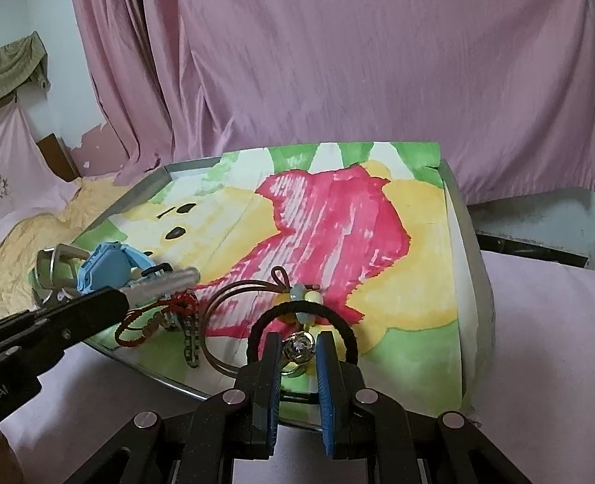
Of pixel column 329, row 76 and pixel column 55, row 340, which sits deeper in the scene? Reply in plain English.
I'd go with pixel column 329, row 76.

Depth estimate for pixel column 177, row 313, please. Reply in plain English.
161 mm from the camera.

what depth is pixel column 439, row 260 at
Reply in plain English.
Its depth is about 179 mm.

